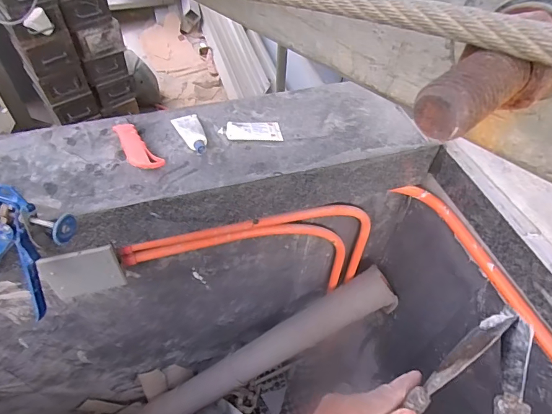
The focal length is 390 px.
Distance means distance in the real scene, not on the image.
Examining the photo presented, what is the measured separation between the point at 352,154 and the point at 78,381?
1.08 meters

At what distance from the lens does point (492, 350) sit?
2.345 feet

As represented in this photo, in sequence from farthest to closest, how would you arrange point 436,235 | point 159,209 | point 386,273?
point 386,273, point 436,235, point 159,209

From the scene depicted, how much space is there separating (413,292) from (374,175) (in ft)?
1.31

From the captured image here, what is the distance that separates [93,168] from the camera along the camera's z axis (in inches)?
24.17

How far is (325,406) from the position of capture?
0.34 metres

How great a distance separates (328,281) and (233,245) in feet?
1.14

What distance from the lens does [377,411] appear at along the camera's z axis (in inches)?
13.06

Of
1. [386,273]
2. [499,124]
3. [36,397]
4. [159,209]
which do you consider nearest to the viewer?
[499,124]

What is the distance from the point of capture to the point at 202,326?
112.0 centimetres

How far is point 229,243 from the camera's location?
81.0cm

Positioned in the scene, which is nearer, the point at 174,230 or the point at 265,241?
the point at 174,230

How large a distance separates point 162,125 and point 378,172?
0.39 meters

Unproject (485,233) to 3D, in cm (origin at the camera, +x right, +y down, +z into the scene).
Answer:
(32.6, 4.2, 63.4)

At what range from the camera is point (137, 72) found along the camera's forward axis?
2.48 metres

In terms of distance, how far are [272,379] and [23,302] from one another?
1.00 m

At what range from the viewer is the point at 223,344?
1.24 meters

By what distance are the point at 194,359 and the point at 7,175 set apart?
0.90 meters

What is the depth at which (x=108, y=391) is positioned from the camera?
1.28 meters

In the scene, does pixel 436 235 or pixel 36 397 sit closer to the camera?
pixel 436 235

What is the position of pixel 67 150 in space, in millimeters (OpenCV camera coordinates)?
(-354, -96, 641)

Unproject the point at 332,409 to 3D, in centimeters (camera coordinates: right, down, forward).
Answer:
(4.6, 16.9, 33.0)

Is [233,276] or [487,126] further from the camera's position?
[233,276]
